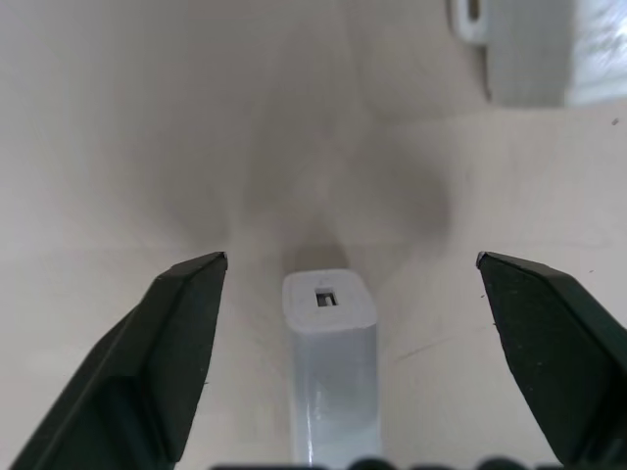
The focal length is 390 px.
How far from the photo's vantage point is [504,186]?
111 mm

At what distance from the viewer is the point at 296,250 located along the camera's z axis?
111 mm

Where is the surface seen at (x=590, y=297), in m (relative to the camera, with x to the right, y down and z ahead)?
(0.053, 0.012, 0.073)

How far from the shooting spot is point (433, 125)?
0.344 feet

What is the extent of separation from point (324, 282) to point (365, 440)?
0.039 metres

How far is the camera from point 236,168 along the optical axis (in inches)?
4.08

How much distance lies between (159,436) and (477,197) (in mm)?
98

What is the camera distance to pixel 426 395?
0.123m

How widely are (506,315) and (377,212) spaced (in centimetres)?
4.3

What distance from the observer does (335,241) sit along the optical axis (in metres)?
0.112

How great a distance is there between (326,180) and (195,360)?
0.057 meters

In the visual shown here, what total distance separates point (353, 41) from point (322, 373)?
8.1 centimetres

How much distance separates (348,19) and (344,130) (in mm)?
27

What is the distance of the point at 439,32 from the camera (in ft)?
0.314

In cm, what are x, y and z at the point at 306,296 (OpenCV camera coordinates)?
(-0.2, 1.5, 9.9)

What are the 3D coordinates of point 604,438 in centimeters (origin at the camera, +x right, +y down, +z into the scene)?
(4.8, 3.3, 6.3)

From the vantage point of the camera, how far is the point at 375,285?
117 mm

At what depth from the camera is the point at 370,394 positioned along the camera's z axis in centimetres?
8.9
